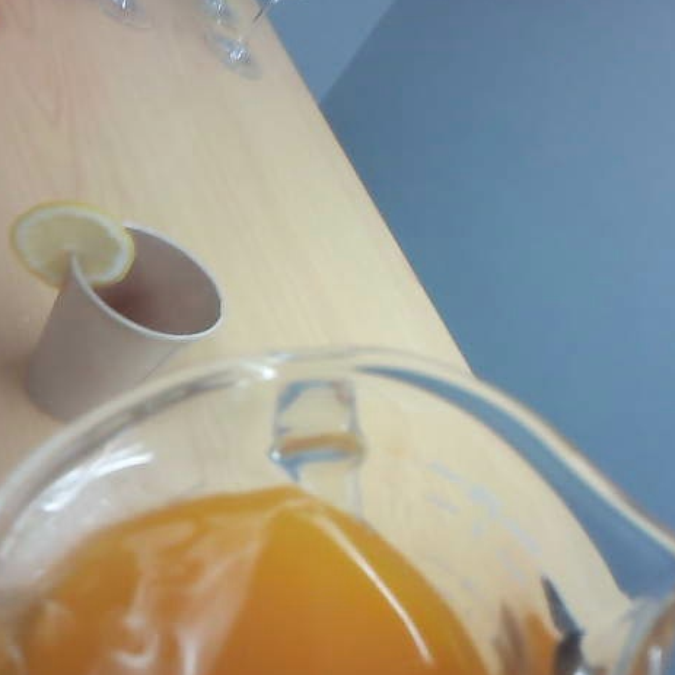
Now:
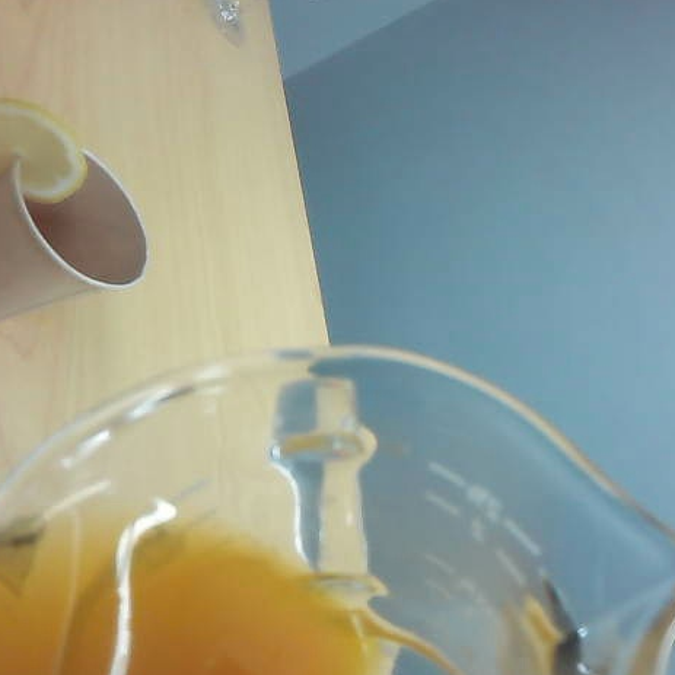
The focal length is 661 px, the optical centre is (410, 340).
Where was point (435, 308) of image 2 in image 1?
[544, 247]
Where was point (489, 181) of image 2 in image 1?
[552, 101]
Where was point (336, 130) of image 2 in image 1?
[388, 118]
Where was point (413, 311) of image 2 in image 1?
[524, 259]
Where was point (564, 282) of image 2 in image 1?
[668, 167]
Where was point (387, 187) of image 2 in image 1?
[455, 151]
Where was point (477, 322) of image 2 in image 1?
[592, 245]
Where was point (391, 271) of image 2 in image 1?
[488, 230]
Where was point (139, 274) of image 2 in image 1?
[218, 317]
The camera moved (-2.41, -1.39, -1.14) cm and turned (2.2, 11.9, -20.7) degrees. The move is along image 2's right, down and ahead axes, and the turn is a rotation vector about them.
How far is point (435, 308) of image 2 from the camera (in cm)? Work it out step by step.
In image 1: (544, 247)
Lens distortion: small
With the camera's turn undone = (544, 247) rotated by (-2.2, -11.9, 20.7) degrees = (427, 302)
Shift in x = 427 - 435 = -8 px, too small to triangulate
Depth by eye ≈ 184.9 cm
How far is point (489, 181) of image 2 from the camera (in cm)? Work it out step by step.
In image 1: (552, 101)
Lens distortion: small
With the camera's turn undone = (552, 101) rotated by (-2.2, -11.9, 20.7) degrees = (482, 175)
Shift in x = 482 - 489 = -7 px, too small to triangulate
Depth by eye ≈ 190.8 cm
